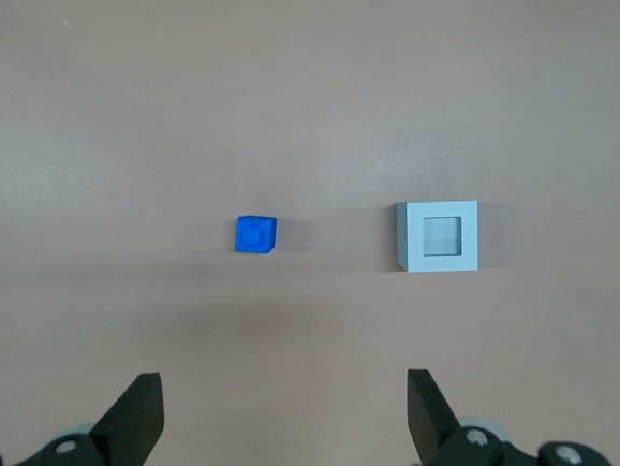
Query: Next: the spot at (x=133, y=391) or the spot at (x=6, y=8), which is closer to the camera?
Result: the spot at (x=133, y=391)
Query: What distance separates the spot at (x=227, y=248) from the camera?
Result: Estimated at 24.2 in.
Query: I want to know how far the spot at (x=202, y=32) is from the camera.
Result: About 23.1 in from the camera.
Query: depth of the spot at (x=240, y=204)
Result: It's 24.0 in away.
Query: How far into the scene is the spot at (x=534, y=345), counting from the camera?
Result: Roughly 24.1 in from the viewpoint.
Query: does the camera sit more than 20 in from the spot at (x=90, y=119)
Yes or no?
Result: Yes
